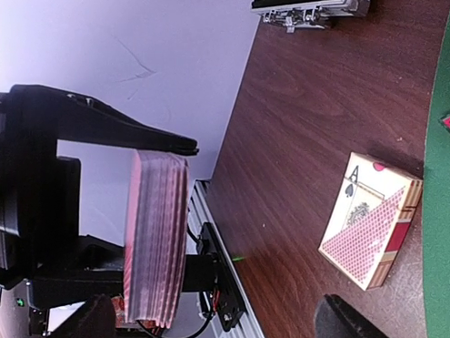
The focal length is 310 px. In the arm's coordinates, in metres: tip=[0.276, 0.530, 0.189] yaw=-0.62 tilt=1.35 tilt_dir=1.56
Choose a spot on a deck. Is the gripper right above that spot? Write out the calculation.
Deck: at (156, 243)
Spot straight below the gripper: (215, 316)
Error right in the image: about -0.001 m
Error up in the image: about 0.024 m
Image right, in the arm's axes = (cos(yaw), sin(yaw)) = (cos(-0.62), sin(-0.62)) = (0.814, -0.581)
Image up, in the arm's axes = (-sin(yaw), cos(yaw)) = (0.581, 0.814)
Move = error right * image right + error up * image up = -0.001 * (0.814, -0.581) + 0.024 * (0.581, 0.814) = (0.013, 0.020) m
New position = tip + move = (0.276, 0.530) + (0.013, 0.020) = (0.289, 0.550) m
Length of the move = sqrt(0.013^2 + 0.020^2) = 0.024 m
Lined up (within 0.02 m)? 0.024 >= 0.02, so no
